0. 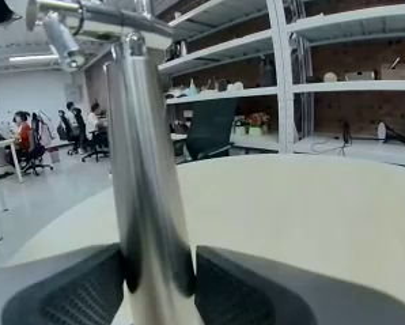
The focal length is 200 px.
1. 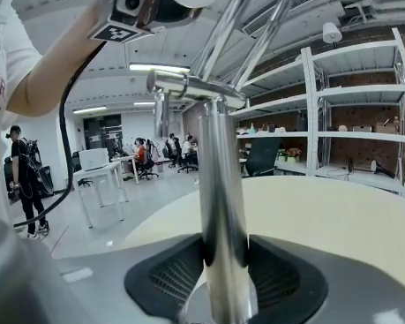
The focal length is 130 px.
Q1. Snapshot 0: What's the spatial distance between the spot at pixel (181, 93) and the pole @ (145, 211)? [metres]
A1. 2.22

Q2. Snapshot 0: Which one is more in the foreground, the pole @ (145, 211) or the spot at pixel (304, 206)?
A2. pole @ (145, 211)

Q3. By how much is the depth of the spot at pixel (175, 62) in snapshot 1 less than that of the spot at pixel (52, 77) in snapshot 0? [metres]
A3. 1.37

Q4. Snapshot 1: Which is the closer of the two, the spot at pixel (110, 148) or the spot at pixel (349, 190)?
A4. spot at pixel (349, 190)

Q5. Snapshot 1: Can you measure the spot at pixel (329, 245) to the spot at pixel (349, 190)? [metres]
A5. 0.39

